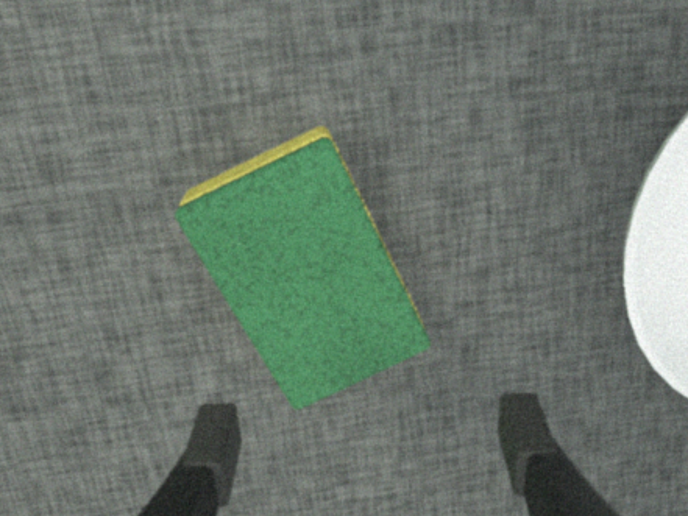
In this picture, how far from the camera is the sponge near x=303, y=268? The camera is 21.5 centimetres from the sponge near x=303, y=268.
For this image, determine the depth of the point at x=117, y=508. Somewhere near 27.6 centimetres.
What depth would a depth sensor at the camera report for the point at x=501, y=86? Its depth is about 22.4 centimetres.
